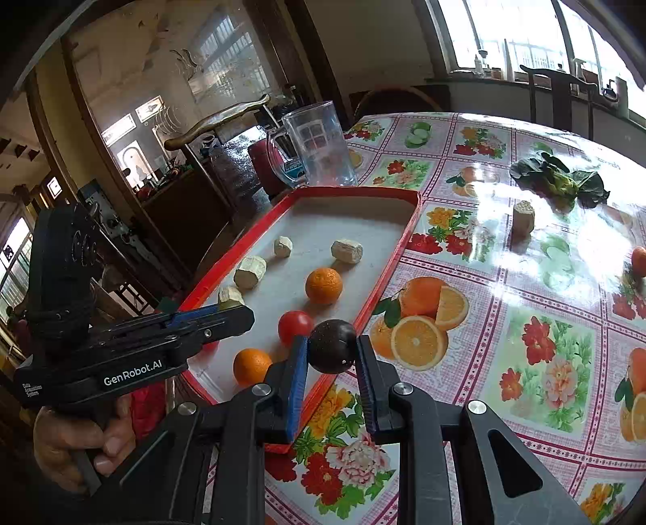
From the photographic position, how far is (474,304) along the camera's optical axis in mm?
185

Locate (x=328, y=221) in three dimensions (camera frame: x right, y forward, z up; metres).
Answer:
(-0.001, 0.332, 0.077)

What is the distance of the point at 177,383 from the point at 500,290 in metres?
0.34

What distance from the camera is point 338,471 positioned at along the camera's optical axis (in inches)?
5.11

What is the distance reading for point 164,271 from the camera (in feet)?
3.55

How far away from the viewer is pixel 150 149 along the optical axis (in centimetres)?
330.6

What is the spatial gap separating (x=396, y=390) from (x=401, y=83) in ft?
6.08

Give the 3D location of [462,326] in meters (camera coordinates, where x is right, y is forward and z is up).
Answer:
(0.106, 0.176, -0.038)

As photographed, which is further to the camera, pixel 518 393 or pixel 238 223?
pixel 238 223

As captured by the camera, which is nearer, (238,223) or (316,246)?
(316,246)

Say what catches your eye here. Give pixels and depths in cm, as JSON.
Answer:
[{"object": "dark plum", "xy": [332, 345], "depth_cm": 11.1}]

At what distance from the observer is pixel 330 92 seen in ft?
4.72

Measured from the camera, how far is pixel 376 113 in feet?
4.97

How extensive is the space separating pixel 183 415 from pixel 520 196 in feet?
1.29

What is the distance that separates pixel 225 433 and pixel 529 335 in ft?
0.69

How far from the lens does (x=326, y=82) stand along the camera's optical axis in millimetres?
1383

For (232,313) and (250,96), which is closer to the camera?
(232,313)

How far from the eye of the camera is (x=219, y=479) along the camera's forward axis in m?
0.04
